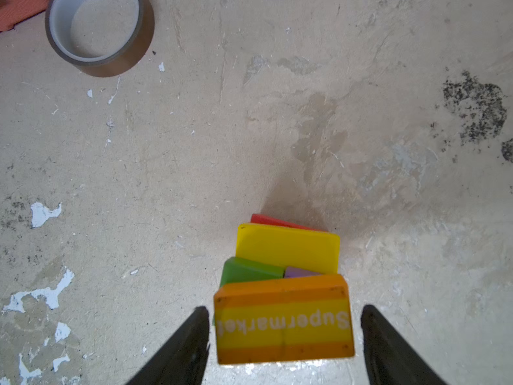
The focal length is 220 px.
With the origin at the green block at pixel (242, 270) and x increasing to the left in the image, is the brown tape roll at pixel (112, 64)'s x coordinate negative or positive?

Positive.

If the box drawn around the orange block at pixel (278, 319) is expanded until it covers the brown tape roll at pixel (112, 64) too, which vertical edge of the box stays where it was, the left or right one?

Right.

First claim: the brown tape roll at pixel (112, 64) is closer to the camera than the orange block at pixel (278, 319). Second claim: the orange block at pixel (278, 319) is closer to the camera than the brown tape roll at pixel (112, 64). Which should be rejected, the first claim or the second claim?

The first claim.

